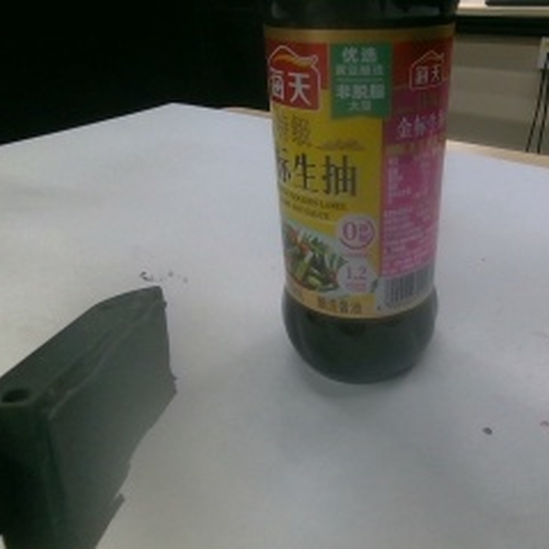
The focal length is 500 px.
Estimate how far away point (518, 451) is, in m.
0.17
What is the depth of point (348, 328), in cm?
18.3
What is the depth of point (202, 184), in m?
0.41
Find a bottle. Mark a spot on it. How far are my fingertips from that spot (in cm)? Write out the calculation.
Where the fingertips would meet: at (386, 303), depth: about 11.2 cm
Bottle: at (357, 195), depth: about 15.9 cm
Ahead = object depth - fingertip depth = 15.9 - 11.2 = 4.7 cm
Right of the fingertips: about -0.5 cm
Down from the fingertips: about -3.2 cm
Straight-line distance = sqrt(ahead^2 + right^2 + down^2) = sqrt(4.7^2 + (-0.5)^2 + (-3.2)^2) = 5.7 cm
